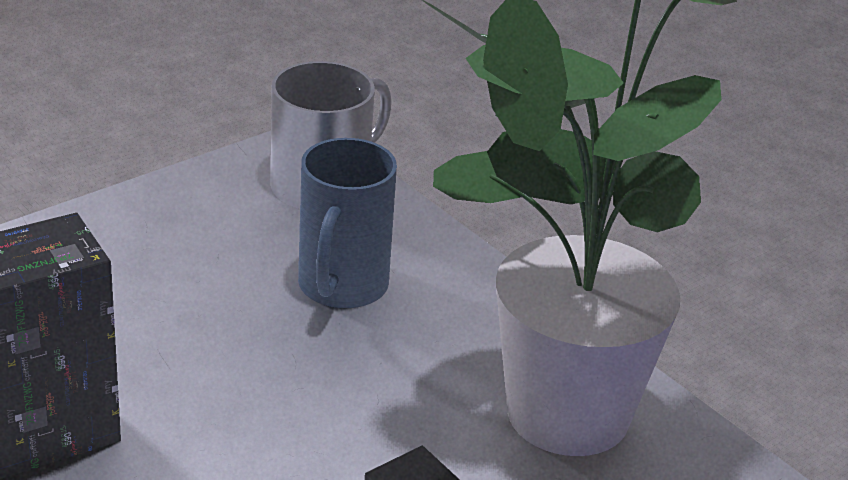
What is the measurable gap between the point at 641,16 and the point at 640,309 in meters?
2.63

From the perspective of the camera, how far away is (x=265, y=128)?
3.17m

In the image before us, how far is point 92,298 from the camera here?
3.511 feet

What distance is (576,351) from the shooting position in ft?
3.59

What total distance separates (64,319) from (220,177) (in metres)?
0.39

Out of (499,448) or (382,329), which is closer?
(499,448)

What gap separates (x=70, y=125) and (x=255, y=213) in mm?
1822

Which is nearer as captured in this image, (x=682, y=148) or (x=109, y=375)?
(x=109, y=375)

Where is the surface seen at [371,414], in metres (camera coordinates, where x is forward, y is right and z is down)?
(1.195, -0.039, 0.129)

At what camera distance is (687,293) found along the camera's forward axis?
9.231ft

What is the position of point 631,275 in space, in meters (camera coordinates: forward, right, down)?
(1.159, 0.149, 0.026)

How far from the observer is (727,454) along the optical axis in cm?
118.6

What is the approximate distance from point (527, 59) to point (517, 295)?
0.23 meters

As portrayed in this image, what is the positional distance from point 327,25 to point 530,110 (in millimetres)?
2634

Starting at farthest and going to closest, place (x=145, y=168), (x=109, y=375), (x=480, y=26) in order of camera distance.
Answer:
(x=480, y=26), (x=145, y=168), (x=109, y=375)

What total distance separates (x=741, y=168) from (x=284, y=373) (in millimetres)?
2083

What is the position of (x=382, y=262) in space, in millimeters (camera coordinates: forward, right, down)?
(1291, -33, 18)

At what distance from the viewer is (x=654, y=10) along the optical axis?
369.8 centimetres

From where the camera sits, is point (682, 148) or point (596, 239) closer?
point (596, 239)

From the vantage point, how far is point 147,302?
1.29m

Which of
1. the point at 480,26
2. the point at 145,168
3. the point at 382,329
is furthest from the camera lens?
the point at 480,26

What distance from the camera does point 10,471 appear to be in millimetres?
1115

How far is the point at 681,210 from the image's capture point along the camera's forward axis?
3.402 ft
